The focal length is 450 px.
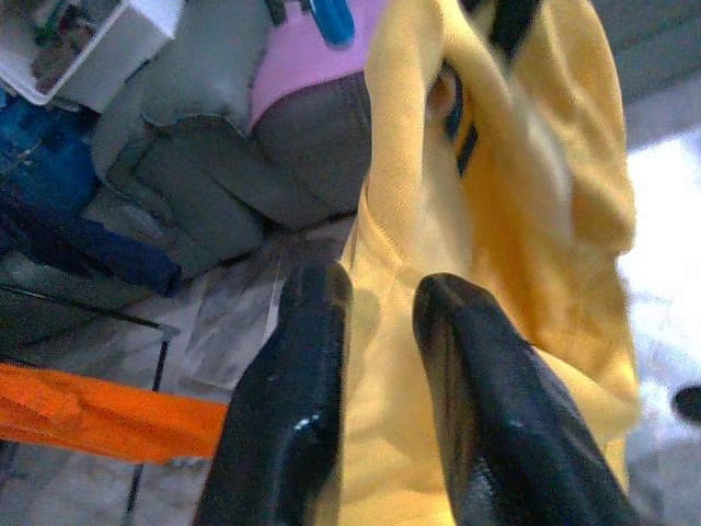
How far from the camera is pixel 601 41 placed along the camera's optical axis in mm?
185

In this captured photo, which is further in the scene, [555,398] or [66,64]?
[66,64]

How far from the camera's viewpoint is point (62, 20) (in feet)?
3.338

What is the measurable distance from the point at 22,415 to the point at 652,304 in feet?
3.377

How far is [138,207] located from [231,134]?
326mm

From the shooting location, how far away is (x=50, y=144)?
1019mm

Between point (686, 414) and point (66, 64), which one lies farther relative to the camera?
point (66, 64)

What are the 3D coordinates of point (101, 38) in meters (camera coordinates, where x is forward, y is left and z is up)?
(0.955, 0.553, 0.493)

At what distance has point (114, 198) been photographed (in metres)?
1.048

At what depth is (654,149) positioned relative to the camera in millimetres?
940

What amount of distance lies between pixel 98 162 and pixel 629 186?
1082 millimetres

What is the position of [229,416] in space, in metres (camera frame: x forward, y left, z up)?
(0.061, 0.017, -0.021)

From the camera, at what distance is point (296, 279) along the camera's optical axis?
0.094 m

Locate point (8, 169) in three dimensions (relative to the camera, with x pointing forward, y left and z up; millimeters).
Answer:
(979, 775, 213)

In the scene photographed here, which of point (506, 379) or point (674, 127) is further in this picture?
point (674, 127)

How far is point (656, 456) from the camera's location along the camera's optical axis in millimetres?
699

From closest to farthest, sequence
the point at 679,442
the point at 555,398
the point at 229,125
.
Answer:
the point at 555,398 → the point at 679,442 → the point at 229,125

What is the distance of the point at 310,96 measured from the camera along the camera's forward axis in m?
0.865

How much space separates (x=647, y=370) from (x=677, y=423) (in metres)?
0.090

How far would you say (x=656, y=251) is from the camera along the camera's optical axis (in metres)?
0.850

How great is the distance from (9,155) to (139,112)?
1.053 feet

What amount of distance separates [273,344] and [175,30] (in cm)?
121.4

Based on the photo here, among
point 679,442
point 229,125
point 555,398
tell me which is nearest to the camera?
point 555,398
